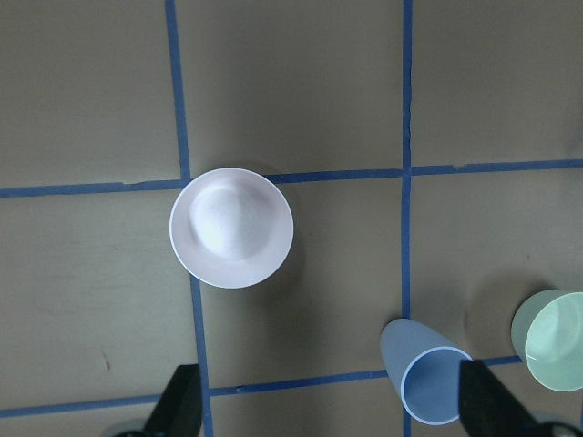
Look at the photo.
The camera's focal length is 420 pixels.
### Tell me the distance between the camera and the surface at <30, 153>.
423 mm

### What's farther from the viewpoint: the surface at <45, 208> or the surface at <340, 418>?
The surface at <340, 418>

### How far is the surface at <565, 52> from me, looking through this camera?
466 mm

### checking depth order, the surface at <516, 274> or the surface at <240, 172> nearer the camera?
The surface at <240, 172>

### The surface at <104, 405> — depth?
473 mm

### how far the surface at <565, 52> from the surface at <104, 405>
648 mm

